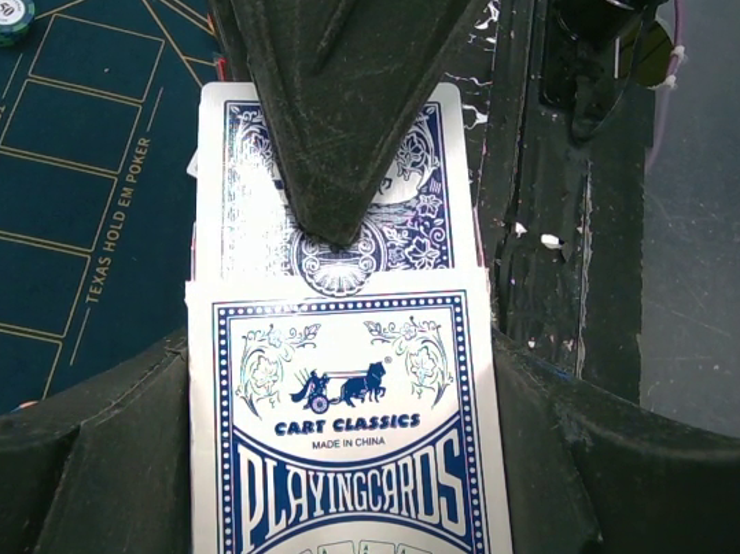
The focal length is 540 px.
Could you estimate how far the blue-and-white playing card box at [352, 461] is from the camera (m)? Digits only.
0.109
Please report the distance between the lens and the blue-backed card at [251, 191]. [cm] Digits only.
12.2
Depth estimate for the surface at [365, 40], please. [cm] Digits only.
10.6
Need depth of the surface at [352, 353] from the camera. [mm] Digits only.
114
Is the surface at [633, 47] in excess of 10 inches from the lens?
Yes.
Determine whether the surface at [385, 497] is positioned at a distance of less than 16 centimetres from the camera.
Yes.
